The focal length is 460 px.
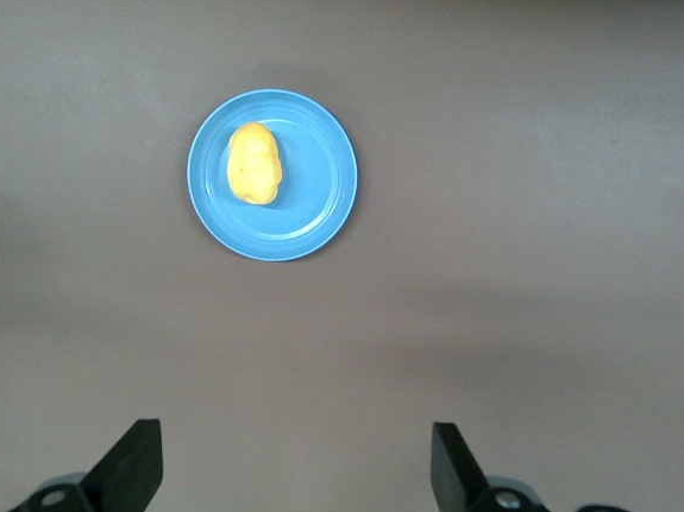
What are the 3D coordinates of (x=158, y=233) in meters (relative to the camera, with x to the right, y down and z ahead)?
(-0.229, -0.028, 0.570)

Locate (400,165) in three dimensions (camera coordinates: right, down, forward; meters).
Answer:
(0.071, -0.111, 0.568)

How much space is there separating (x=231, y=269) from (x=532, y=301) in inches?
15.44

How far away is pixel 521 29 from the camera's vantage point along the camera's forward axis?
1.796 ft

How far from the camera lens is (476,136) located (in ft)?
1.86

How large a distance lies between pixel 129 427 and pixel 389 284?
40.3 cm

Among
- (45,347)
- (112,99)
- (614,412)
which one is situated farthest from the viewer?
(614,412)

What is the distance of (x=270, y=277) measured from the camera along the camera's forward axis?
585mm

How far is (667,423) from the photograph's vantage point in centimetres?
64.4

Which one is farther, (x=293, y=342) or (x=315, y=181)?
(x=293, y=342)

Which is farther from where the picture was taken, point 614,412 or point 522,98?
point 614,412

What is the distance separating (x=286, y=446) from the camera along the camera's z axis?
626mm

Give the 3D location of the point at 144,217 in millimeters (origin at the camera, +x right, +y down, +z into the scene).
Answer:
(-245, -47, 566)

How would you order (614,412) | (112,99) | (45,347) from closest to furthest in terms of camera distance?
(112,99)
(45,347)
(614,412)

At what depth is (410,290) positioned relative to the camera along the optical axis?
59.5 centimetres

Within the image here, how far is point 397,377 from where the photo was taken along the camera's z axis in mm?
615

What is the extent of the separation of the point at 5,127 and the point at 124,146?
142 mm

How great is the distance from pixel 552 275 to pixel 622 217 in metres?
0.11

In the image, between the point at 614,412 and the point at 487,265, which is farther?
the point at 614,412

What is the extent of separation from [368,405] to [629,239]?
40.4cm

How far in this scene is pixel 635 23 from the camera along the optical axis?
55.2 centimetres

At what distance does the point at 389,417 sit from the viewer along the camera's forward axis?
0.62 metres

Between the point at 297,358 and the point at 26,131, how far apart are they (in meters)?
0.43
